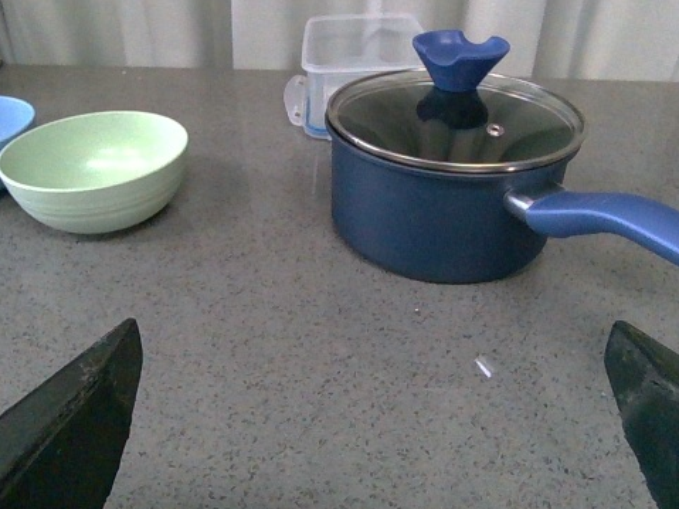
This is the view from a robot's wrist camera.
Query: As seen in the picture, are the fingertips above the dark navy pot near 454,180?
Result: No.
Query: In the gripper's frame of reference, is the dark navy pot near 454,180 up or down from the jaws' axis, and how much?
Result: Down: 7.8 cm.
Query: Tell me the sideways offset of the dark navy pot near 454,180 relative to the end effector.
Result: Right: 7.0 cm.
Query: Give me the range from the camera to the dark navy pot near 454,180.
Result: 32.2 cm.
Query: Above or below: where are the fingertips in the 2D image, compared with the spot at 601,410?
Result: Above.
